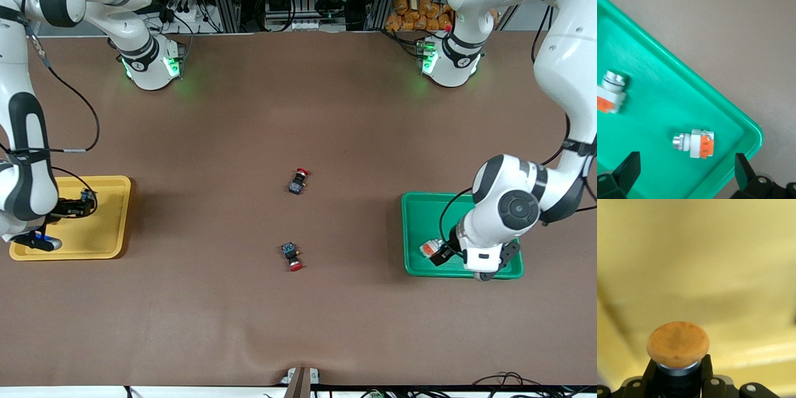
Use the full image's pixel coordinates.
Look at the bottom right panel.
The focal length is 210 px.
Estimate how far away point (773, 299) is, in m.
0.193
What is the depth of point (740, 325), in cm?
21.2
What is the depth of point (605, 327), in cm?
21.5
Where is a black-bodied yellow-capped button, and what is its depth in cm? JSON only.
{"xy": [678, 345], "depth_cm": 12.6}
